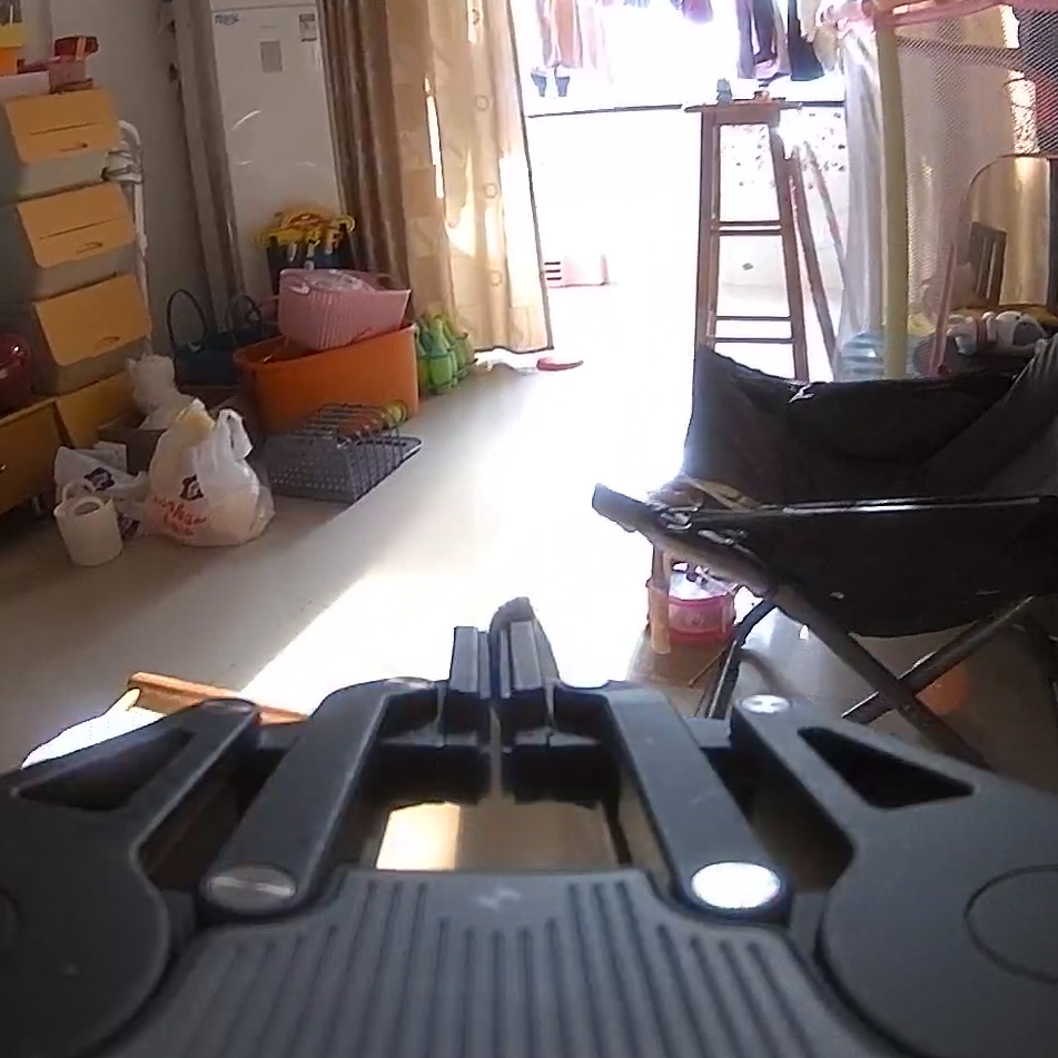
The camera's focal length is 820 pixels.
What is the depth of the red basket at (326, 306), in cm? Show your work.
Physical size ≈ 36.8 cm
Opposite edges: (278, 309), (405, 312)
Apparent size = √((405 - 278)² + (312 - 309)²) = 127 px
Distance = focal length × physical size / apparent size = 820 × 36.8 / 127 = 237.6 cm
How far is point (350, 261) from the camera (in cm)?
285.9
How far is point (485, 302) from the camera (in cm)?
297.2
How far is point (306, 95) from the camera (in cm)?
264.4
